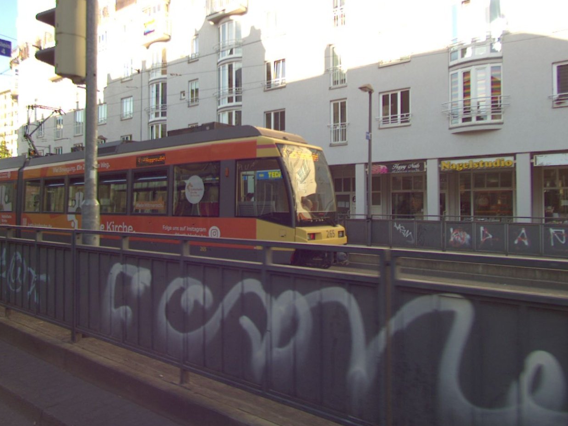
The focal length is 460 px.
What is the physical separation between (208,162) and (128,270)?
3.34 m

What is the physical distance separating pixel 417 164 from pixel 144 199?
12057 millimetres

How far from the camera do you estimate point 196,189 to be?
10.6 metres

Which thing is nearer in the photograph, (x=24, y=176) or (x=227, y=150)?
(x=227, y=150)

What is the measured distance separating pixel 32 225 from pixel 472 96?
1742 centimetres

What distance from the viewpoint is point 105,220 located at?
506 inches

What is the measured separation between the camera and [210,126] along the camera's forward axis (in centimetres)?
1085

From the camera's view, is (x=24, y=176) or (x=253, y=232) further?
(x=24, y=176)

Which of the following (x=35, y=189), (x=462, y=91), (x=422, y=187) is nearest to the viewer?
(x=35, y=189)

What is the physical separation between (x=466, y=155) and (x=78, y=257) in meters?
15.1

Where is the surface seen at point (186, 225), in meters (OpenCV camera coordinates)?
(-2.32, 0.28, 10.71)

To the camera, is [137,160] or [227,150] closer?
[227,150]

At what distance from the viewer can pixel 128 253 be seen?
12172mm

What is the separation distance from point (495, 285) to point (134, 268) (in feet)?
26.3

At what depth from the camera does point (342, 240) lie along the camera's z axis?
10692 millimetres

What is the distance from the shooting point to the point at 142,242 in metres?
11.8

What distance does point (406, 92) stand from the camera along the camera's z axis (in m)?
20.5

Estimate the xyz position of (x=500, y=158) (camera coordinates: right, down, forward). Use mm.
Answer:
(9471, -2353, 21121)

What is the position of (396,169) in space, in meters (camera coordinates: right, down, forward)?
(4.96, -1.92, 20.98)

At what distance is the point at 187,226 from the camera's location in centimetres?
1071

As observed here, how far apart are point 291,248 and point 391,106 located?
58.2 feet

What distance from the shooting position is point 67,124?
36.9m

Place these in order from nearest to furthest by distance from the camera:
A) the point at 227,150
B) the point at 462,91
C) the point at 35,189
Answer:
the point at 227,150 → the point at 35,189 → the point at 462,91
